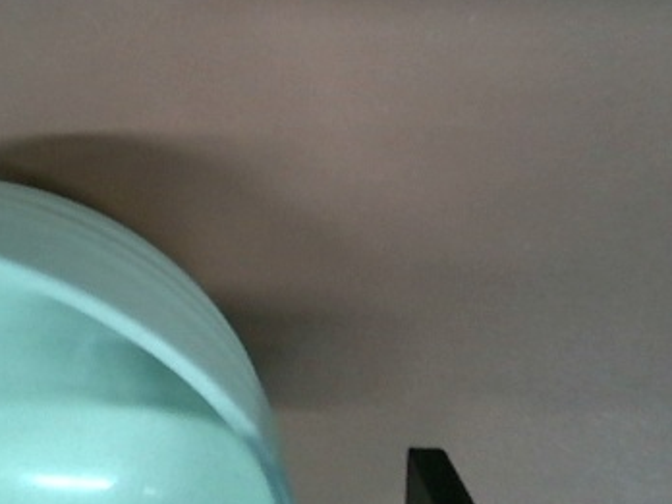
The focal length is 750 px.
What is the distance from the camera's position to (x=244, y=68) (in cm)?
14.5

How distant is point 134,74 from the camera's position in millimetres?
145

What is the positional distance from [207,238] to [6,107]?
5.2 cm

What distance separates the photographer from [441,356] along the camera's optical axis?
190 mm

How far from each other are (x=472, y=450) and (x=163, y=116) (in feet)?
0.400

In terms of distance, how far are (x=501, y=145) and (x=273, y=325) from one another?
0.068m

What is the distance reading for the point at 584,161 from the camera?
161 mm

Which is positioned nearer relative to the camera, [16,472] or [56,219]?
[56,219]

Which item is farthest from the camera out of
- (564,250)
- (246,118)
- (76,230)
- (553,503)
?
(553,503)

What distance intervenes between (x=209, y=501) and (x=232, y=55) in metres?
0.101

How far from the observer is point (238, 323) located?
182 millimetres

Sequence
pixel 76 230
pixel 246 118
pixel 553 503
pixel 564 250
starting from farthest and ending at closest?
pixel 553 503 > pixel 564 250 > pixel 246 118 > pixel 76 230

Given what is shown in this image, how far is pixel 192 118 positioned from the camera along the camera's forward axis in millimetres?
151

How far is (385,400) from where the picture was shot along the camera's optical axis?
19.8 cm

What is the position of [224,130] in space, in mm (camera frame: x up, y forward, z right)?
(25, 153, -23)

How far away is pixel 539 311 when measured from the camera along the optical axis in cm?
18.3

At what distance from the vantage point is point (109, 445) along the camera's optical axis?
0.186 metres

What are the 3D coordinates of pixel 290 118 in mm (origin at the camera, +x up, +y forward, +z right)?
(27, 152, -10)

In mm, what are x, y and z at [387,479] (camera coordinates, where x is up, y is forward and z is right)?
(-62, 214, 13)

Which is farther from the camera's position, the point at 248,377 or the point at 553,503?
the point at 553,503

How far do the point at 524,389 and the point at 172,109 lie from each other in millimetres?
112

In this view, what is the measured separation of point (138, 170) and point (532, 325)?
99 millimetres

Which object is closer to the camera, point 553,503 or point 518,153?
point 518,153
